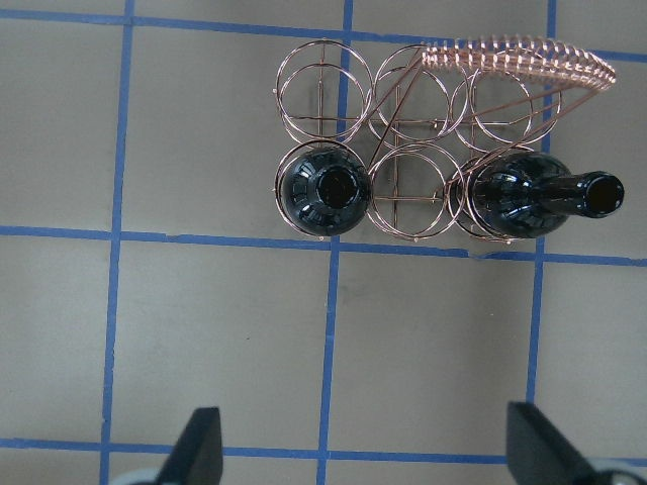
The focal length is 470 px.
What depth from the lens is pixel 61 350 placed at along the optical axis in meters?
0.517

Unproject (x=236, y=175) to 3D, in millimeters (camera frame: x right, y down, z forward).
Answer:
(-104, -72, 521)

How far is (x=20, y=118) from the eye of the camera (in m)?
0.509

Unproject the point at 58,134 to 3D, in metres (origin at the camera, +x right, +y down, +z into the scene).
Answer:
(-0.298, -0.115, 0.511)

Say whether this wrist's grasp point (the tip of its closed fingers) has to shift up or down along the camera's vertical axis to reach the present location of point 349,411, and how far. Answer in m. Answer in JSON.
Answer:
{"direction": "down", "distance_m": 0.136}

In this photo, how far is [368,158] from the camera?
0.527 metres

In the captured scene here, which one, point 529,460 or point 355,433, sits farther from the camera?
point 355,433

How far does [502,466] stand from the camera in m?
0.542

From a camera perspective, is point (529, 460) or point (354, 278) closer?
point (529, 460)

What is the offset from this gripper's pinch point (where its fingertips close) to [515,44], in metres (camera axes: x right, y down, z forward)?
(0.072, -0.147, 0.049)

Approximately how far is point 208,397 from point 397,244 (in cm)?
27.5

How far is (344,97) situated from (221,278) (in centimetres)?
24.5

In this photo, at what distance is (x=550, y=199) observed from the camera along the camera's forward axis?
0.324 meters

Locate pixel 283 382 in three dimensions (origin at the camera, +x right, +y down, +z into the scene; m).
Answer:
(-0.052, 0.162, 0.528)

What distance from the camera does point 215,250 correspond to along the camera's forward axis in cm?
52.2

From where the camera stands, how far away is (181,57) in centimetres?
51.6

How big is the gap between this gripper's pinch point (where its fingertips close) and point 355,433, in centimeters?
40.8

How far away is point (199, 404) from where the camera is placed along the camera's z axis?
0.525 m

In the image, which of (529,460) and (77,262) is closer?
(529,460)

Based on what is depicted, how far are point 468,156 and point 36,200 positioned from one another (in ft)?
1.585

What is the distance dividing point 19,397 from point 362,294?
1.307ft

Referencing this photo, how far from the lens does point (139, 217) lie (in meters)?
0.518

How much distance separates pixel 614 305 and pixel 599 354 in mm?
59

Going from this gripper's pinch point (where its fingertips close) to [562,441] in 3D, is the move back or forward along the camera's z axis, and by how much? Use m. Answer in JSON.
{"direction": "back", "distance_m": 0.041}

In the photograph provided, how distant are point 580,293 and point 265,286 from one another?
36.5 centimetres
